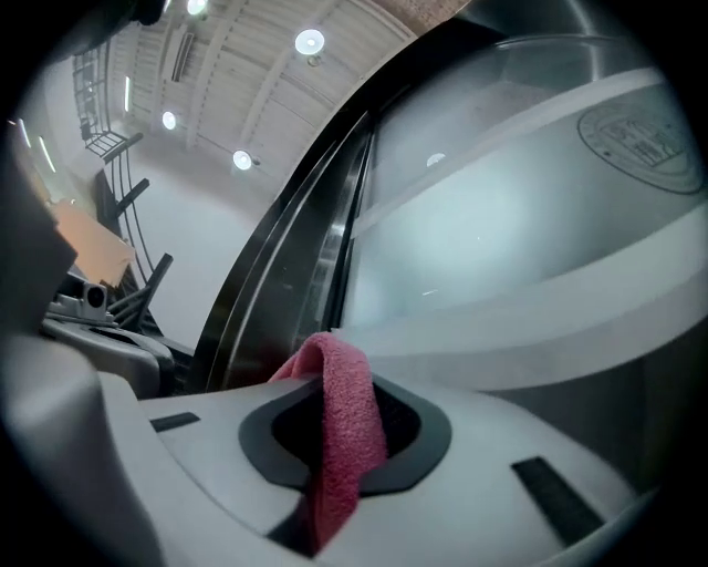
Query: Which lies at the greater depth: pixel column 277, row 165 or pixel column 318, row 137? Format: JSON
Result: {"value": "pixel column 277, row 165"}
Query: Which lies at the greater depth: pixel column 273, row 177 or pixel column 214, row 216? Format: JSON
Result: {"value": "pixel column 273, row 177"}
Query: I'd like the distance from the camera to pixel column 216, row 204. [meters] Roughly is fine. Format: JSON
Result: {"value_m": 4.1}
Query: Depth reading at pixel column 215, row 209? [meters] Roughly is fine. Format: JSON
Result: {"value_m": 4.1}
